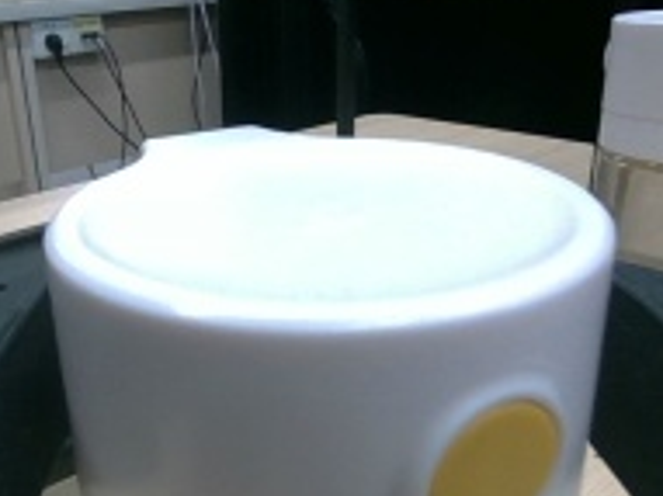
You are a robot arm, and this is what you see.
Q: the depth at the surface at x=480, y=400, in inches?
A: I'd say 2.4 in.
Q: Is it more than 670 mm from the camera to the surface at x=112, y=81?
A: yes
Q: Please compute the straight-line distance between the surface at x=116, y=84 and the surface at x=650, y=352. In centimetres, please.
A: approx 162.6 cm
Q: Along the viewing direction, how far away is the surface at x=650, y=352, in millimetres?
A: I'd say 85 mm.
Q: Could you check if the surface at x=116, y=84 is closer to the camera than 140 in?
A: yes
